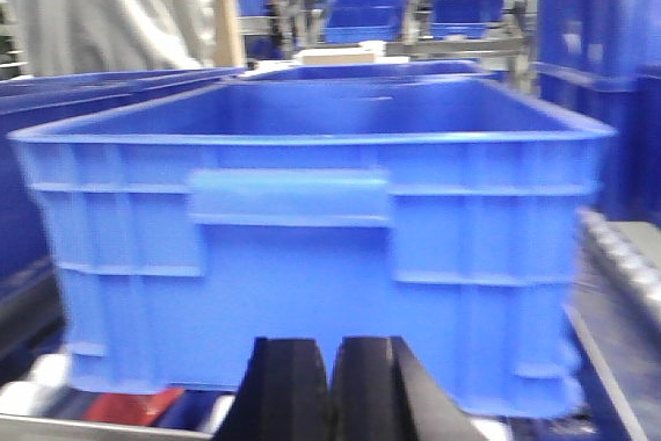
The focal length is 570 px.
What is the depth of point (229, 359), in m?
0.343
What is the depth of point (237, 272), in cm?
32.2
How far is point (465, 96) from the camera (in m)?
0.667
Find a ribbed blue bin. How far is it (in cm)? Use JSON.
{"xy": [348, 210], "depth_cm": 28.5}
